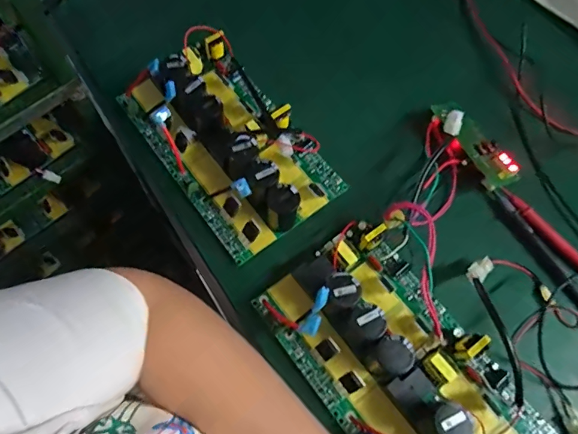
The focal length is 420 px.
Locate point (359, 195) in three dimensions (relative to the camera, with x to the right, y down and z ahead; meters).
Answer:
(0.072, -0.023, 0.447)

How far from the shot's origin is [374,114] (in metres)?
0.72

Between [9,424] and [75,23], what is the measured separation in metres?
0.54

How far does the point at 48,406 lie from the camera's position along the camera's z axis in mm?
207

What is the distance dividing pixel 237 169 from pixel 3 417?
0.867ft

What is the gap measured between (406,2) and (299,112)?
0.23m

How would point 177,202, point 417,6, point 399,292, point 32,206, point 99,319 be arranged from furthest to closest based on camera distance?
point 417,6
point 32,206
point 177,202
point 399,292
point 99,319

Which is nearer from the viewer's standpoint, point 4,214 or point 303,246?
point 303,246

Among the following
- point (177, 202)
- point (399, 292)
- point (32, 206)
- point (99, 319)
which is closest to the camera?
point (99, 319)

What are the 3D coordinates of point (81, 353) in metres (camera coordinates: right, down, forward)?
(-0.119, 0.079, 0.234)

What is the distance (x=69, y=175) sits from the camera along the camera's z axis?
21.24 inches

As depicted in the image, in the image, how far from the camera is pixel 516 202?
1.425 feet

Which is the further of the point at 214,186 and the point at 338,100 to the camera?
the point at 338,100

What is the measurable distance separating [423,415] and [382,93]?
505mm

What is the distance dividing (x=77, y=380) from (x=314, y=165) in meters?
0.30

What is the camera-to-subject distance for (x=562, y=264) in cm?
41.2

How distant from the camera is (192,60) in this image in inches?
18.21

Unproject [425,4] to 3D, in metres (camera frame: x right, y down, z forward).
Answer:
(0.207, -0.325, 0.668)

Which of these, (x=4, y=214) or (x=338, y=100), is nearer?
(x=4, y=214)

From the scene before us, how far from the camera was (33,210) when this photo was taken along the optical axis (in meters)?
0.60

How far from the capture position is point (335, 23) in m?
0.62

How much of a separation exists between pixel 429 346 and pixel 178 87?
337mm

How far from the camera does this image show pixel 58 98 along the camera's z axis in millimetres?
441
